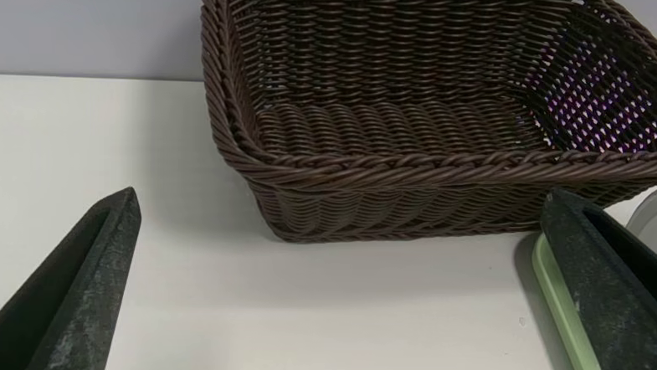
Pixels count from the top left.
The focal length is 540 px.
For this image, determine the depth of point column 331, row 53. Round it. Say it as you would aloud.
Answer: forty-two centimetres
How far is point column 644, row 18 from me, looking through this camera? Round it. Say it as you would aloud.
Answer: forty-seven centimetres
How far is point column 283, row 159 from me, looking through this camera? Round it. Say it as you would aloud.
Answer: twenty-six centimetres
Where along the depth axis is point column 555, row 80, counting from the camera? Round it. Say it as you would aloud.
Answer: forty-five centimetres
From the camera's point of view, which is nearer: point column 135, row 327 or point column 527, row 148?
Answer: point column 135, row 327
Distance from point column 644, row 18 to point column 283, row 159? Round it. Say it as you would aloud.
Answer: thirty-seven centimetres
